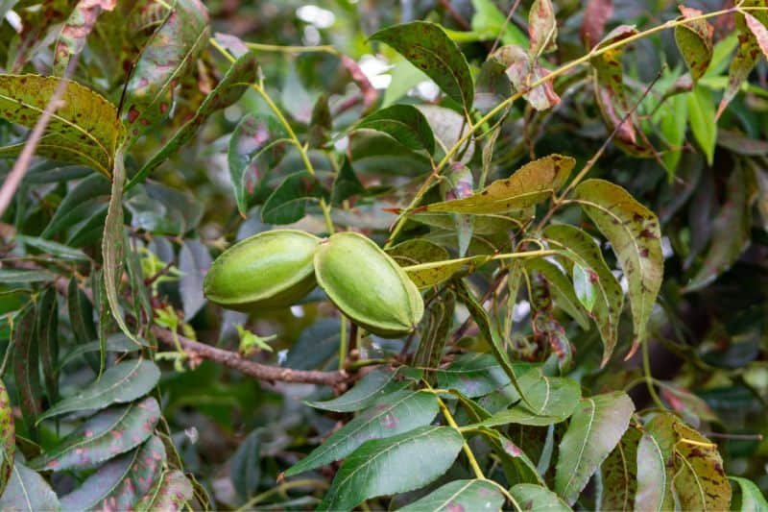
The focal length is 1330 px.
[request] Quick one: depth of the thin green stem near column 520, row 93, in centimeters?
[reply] around 43.5 cm
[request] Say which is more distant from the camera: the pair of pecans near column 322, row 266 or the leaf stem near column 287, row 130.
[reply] the leaf stem
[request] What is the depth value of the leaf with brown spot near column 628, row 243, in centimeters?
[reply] around 44.3 cm
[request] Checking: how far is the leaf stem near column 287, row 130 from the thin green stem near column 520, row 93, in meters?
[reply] around 0.106 m
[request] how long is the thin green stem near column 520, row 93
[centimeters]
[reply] around 14.6 cm
